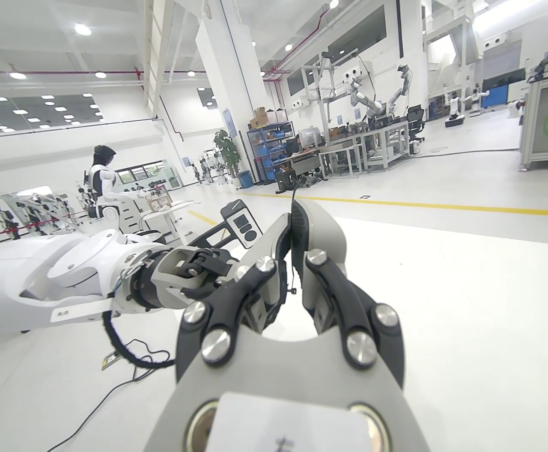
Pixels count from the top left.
Can you tell me which is farther away, the point at 188,124 or the point at 289,135? Answer in JSON. -> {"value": "point at 188,124"}
Which one's nearer, the point at 418,20 or the point at 187,95? Answer in JSON. -> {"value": "point at 418,20"}
Which is closer to the camera if you compare the point at 143,209 and the point at 163,27? Answer in JSON. -> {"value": "point at 143,209"}
Please tell me the depth of the point at 462,42 as seen from the camera. Report lengths in centimeters. Answer in JSON. -> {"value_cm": 465}
What distance separates the point at 418,20 from the point at 188,124? Report lengths in centimeters. Answer in JSON. -> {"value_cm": 714}
